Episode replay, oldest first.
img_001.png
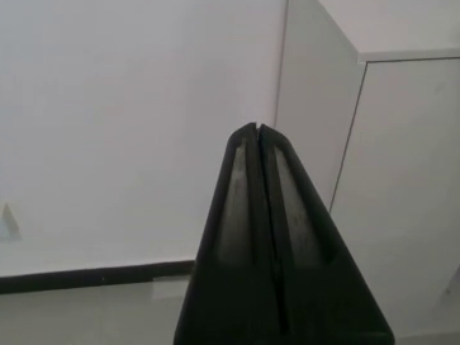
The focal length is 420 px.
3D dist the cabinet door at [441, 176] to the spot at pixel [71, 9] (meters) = 0.58
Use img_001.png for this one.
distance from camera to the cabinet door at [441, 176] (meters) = 0.53
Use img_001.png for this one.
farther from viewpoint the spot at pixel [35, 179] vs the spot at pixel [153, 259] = spot at pixel [153, 259]
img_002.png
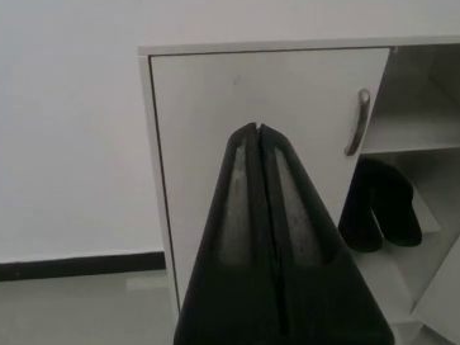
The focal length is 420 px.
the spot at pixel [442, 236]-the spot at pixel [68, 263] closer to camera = spot at pixel [442, 236]
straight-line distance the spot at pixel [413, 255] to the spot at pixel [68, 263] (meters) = 0.86
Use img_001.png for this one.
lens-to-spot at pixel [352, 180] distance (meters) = 0.50
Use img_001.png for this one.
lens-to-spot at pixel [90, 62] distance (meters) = 0.69
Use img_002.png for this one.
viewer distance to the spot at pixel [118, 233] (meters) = 1.06
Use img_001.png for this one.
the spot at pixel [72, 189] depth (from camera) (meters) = 0.88
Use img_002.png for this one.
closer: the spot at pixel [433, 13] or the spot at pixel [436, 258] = spot at pixel [433, 13]
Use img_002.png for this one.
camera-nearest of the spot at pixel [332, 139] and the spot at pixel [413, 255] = spot at pixel [332, 139]
